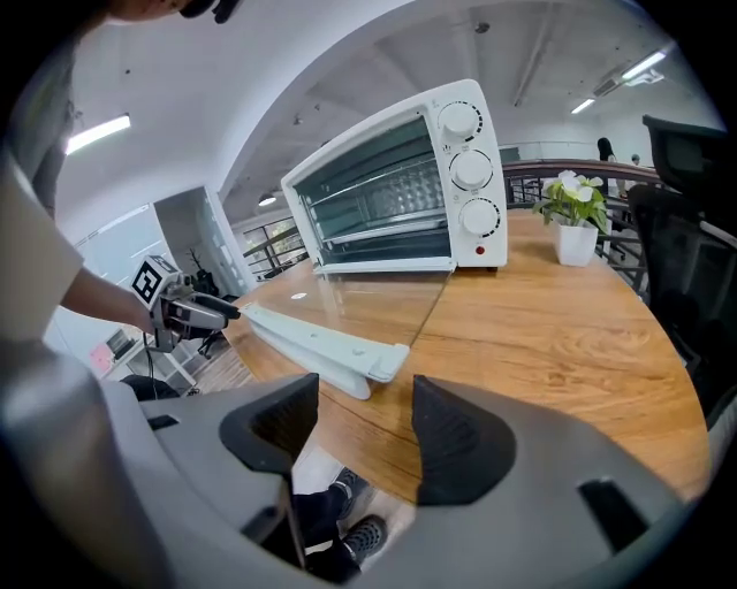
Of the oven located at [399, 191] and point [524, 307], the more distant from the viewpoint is the oven located at [399, 191].
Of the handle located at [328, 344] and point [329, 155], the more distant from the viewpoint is point [329, 155].
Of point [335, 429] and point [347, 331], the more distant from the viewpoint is point [347, 331].
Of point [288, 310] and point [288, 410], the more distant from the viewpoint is point [288, 310].
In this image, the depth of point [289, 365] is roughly 201 millimeters.
